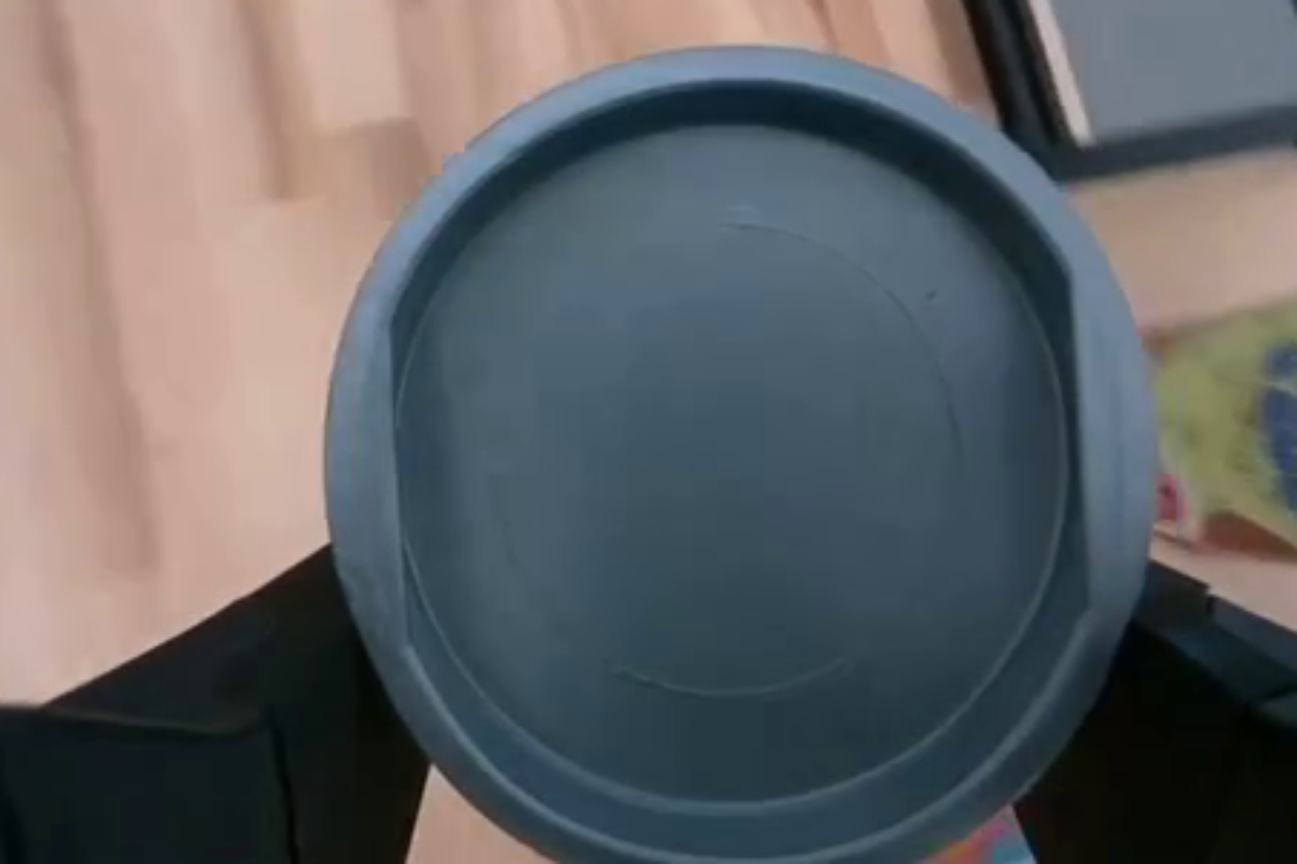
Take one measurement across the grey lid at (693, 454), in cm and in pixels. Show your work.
Physical size ~ 7.1 cm
Edges: (328, 454), (1152, 454)
Size in the image = 1152 - 328 = 824 px
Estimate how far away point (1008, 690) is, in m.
0.08
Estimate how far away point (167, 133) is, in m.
0.39
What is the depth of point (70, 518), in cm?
36.5
